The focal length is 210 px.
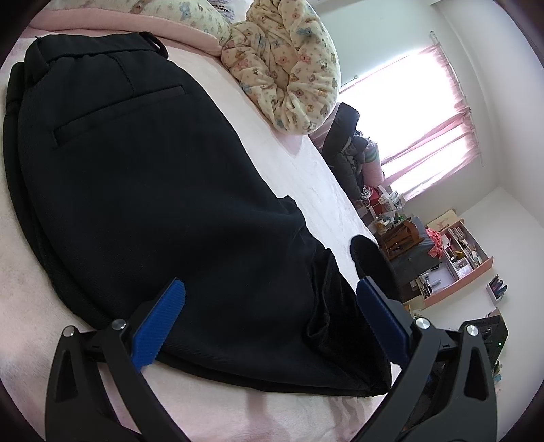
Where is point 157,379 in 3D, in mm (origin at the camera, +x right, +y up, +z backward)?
(-59, -81, -72)

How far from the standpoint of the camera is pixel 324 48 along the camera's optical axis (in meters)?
0.445

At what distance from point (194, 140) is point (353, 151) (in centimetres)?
164.4

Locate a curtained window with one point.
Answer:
(418, 112)

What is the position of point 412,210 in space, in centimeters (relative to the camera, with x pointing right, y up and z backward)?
(202.0, 16.5, -249.4)

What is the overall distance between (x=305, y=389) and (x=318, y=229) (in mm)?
356

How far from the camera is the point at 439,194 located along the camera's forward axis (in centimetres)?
230.6

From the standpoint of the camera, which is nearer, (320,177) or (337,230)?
(337,230)

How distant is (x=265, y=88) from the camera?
51.7cm

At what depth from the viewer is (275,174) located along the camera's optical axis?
39.6 centimetres

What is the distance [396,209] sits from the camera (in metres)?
2.224

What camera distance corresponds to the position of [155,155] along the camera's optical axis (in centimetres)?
12.0

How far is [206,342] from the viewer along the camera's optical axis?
10.4 centimetres

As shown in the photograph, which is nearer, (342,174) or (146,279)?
(146,279)

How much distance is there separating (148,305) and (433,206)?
11.153ft

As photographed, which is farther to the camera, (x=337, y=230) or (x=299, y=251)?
(x=337, y=230)

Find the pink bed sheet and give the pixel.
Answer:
(306,160)

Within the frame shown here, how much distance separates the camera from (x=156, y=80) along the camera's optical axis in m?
0.123

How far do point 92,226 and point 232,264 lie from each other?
9.8 cm

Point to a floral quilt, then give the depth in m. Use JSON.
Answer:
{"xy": [289, 68], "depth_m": 0.505}
